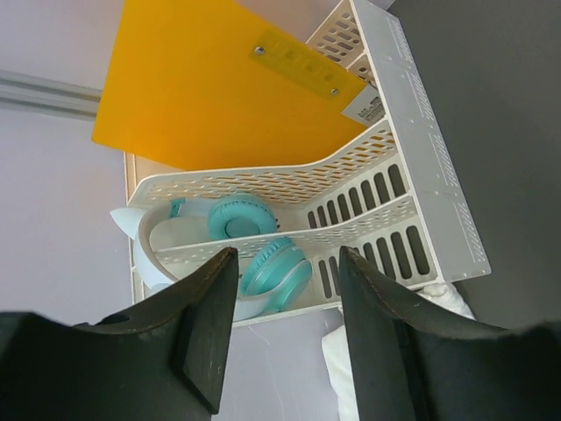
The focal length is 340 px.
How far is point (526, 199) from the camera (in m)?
0.311
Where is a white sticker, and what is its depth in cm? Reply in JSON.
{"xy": [365, 109], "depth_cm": 36.5}
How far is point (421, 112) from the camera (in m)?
0.372
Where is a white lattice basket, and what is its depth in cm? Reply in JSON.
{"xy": [324, 212], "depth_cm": 52.5}
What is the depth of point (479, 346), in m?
0.044
